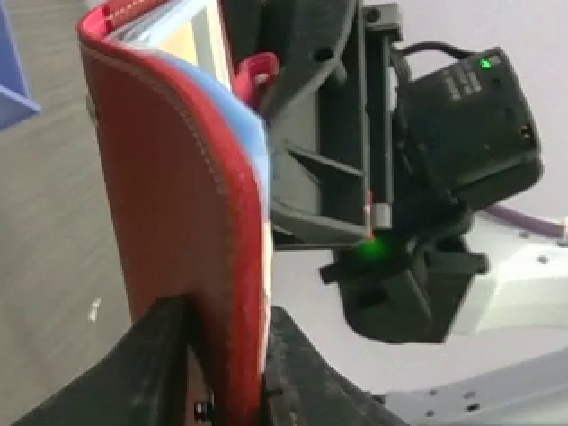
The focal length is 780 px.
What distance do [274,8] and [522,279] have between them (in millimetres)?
213

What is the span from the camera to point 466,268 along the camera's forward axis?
1.325 ft

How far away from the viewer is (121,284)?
603 mm

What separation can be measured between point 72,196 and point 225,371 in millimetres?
499

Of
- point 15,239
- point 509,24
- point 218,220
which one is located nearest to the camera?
point 218,220

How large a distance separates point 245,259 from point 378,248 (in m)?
0.29

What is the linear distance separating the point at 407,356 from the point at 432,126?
56.1 cm

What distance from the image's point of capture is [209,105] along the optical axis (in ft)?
0.37

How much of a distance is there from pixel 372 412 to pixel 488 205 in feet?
1.06

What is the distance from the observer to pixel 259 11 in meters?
0.29

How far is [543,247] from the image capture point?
43.2 cm

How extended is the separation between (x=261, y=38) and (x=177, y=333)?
189 mm

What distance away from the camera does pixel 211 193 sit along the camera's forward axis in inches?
4.26

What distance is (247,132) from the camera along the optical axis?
4.41 inches

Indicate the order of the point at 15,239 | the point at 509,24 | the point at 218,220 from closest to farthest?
the point at 218,220, the point at 15,239, the point at 509,24

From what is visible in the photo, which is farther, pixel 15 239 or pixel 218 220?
pixel 15 239

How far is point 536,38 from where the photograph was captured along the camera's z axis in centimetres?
76.8

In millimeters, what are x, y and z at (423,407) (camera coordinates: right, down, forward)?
(98, 138, 558)

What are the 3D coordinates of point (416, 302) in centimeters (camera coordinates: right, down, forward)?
(6.5, 4.5, 39.4)

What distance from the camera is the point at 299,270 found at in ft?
2.85

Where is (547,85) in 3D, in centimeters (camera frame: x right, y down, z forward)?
(25.6, -12.5, 78.0)
